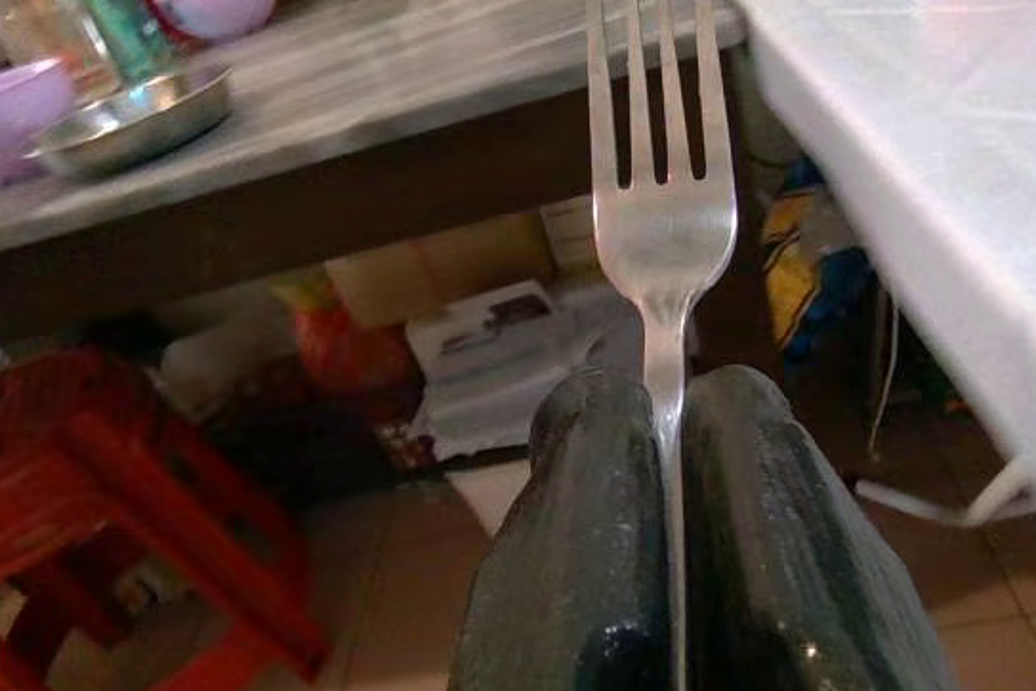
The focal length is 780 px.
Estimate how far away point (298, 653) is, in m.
1.048
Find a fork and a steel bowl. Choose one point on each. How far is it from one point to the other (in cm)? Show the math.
Fork: pixel (666, 233), depth ≈ 12.3 cm
Steel bowl: pixel (140, 123), depth ≈ 52.1 cm
Offset across the image ≈ 34.9 cm
Depth offset = 52.1 - 12.3 = 39.8 cm
Distance = √(offset across the image² + depth offset²) = √(34.9² + 39.8²) = 52.9 cm
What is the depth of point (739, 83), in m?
0.479
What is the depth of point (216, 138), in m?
0.558
